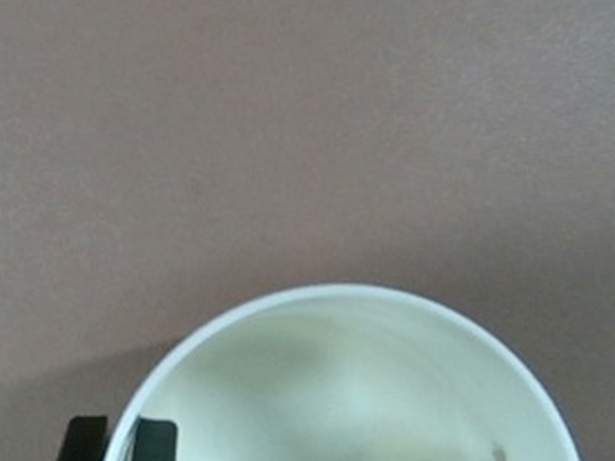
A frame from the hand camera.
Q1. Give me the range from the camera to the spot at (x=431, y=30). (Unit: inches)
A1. around 9.0 inches

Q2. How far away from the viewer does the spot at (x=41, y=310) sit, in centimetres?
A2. around 21.2 centimetres

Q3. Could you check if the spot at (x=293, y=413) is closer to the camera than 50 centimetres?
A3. yes

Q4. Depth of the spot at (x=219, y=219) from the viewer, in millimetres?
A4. around 220 millimetres

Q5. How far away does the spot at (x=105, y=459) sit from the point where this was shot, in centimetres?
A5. around 14.2 centimetres

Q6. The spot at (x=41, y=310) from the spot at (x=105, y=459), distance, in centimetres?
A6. around 8.0 centimetres

